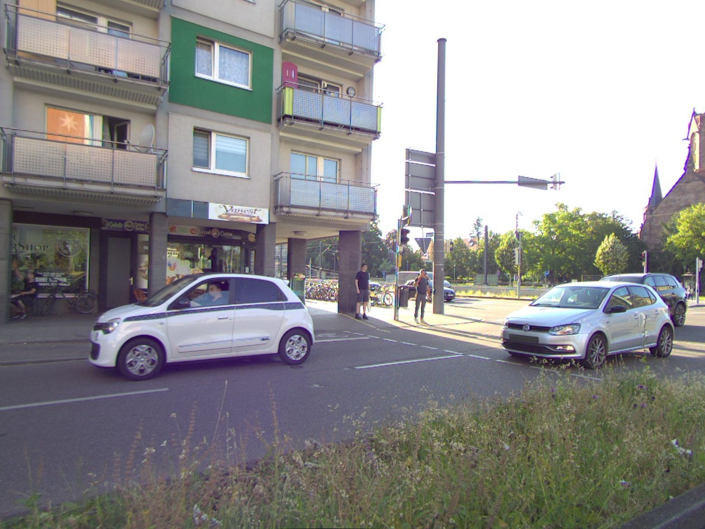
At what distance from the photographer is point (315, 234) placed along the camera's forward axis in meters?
20.2

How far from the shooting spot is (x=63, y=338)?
29.5 feet

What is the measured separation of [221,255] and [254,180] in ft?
31.1

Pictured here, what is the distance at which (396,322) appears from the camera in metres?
14.2

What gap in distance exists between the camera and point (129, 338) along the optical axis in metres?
6.12

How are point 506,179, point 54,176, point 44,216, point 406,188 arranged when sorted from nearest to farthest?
point 54,176 → point 44,216 → point 406,188 → point 506,179

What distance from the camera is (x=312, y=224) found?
635 inches

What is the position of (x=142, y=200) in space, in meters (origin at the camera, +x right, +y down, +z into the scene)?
(-6.12, -1.77, 12.31)

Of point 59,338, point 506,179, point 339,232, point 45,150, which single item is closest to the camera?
point 59,338

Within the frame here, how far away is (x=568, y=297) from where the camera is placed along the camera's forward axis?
980 cm

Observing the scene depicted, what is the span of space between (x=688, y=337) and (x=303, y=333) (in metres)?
10.0

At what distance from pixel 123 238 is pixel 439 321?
11.3 meters

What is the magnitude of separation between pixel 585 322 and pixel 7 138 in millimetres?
13847

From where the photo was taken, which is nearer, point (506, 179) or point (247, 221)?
point (247, 221)

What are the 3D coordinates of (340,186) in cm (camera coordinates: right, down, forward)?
(-42, -261, 1510)

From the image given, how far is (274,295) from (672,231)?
84.4m

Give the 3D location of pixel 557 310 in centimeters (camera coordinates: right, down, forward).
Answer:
(368, 80, 802)

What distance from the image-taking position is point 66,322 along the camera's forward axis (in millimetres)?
10749

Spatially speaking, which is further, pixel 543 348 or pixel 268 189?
pixel 268 189

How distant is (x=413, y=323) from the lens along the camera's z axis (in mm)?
14346

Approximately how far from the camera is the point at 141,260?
1496 centimetres

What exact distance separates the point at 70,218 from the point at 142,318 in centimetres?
980

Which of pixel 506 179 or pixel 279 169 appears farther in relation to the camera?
pixel 506 179
